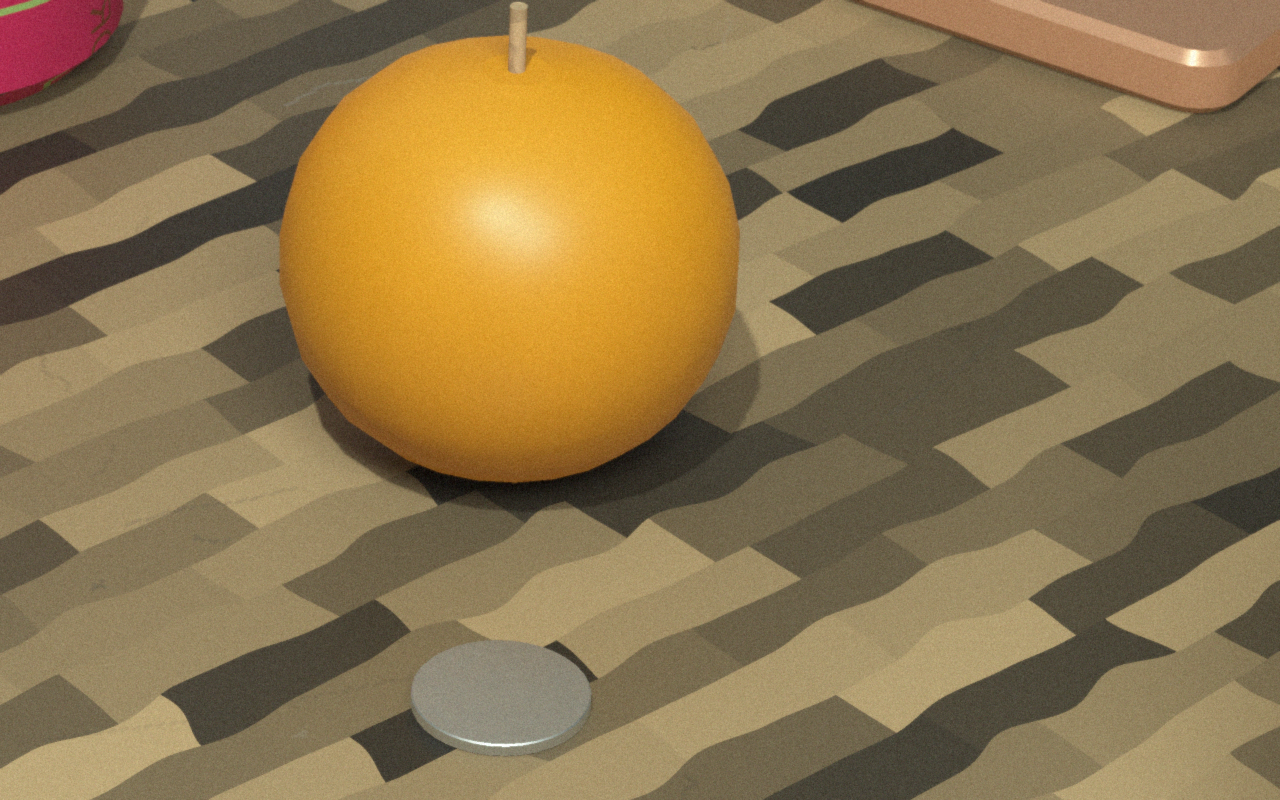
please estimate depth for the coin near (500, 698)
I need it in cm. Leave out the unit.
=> 62.3
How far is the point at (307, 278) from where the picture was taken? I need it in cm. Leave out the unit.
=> 64.9
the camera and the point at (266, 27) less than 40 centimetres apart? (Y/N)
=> N
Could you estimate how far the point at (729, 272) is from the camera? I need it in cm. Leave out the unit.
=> 65.6
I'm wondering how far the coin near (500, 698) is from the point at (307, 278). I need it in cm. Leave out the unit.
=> 7.0
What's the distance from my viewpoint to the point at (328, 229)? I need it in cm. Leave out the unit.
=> 64.4
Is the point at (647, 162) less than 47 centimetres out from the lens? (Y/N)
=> N
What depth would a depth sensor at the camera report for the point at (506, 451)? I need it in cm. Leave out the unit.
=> 64.8
